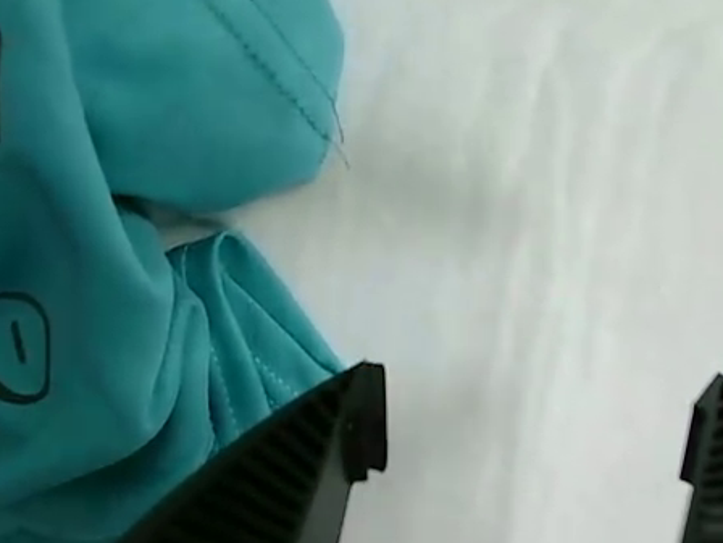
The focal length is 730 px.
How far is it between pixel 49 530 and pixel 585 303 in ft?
0.441

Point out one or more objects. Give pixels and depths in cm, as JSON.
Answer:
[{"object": "rumpled teal shirt", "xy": [66, 220], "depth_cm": 13.4}]

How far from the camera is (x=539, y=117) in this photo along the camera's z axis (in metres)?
0.157

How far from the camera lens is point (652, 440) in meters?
0.170

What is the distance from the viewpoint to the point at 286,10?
0.140 metres

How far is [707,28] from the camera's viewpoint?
0.484 ft

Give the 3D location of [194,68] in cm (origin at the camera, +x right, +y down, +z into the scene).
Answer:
(-3.0, -3.7, 13.6)

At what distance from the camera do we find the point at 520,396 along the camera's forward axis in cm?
17.3

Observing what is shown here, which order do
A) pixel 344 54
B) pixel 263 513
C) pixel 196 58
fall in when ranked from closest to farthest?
pixel 263 513
pixel 196 58
pixel 344 54

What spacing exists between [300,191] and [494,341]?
0.057m

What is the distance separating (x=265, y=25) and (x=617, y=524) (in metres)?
0.141

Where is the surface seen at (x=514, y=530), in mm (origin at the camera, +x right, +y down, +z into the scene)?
(39, 66, 181)

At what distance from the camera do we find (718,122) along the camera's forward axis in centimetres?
15.1

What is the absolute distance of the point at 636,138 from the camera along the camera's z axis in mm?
155

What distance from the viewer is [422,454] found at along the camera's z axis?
0.181m

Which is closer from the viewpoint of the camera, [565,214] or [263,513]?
[263,513]

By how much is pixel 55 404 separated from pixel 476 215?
0.101 meters

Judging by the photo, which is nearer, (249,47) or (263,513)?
(263,513)
